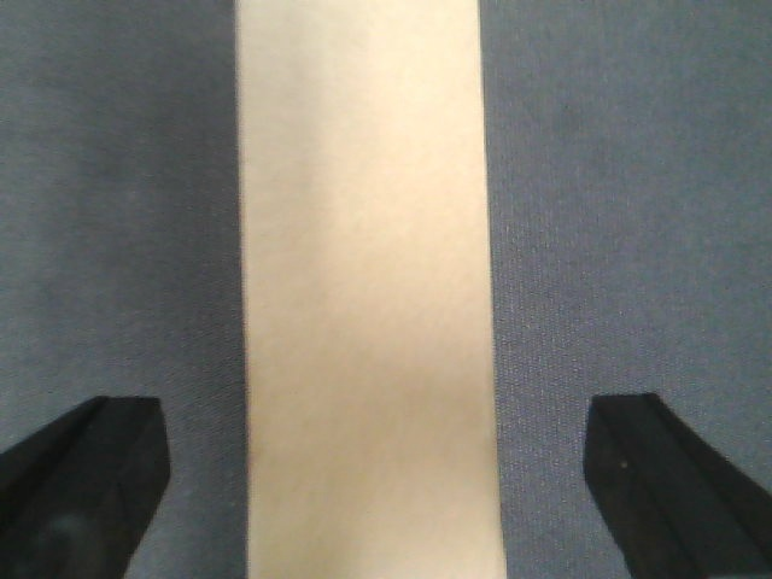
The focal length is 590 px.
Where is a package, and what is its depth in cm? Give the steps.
Position in the image: (363, 241)
Endpoints: (243, 292), (490, 286)
Apparent span = sqrt((490 - 243)**2 + (292 - 286)**2) = 247 px
Physical span ~ 5.1 cm
Depth = focal length * physical span / apparent span = 590 * 5.1 / 247 = 12.2 cm
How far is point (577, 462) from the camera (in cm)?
27.5
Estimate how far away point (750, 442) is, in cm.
28.1
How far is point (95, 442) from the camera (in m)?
0.09
